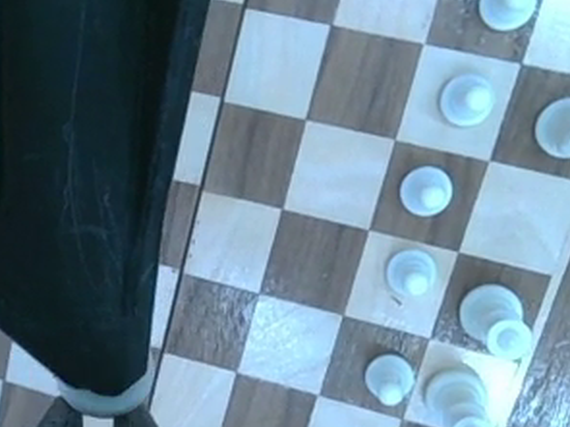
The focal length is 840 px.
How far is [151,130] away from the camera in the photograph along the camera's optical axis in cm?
10.5

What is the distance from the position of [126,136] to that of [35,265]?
0.068 feet

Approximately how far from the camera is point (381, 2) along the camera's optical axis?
28.6 centimetres

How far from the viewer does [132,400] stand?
0.412 feet

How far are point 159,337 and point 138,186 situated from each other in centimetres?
20.2

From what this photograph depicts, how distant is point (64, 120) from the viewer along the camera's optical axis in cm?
10.2

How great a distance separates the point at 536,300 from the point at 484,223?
3.1cm

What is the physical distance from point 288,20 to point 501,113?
7.3cm

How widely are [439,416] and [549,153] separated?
94 mm

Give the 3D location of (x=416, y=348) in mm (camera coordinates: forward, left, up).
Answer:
(299, -44, -47)

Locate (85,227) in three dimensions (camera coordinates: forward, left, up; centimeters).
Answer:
(10.8, 2.6, -0.2)

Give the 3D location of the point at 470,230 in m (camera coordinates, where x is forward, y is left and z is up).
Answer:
(0.293, -0.059, -0.007)

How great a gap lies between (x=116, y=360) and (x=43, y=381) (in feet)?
0.681

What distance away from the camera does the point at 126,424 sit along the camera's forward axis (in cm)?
12.3

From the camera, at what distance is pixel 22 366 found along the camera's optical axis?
0.309 meters

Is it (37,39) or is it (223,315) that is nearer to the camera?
(37,39)

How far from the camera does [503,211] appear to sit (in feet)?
0.957

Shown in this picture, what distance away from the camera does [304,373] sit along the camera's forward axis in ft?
0.991

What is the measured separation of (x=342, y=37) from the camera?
11.33 inches

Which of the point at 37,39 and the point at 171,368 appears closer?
the point at 37,39
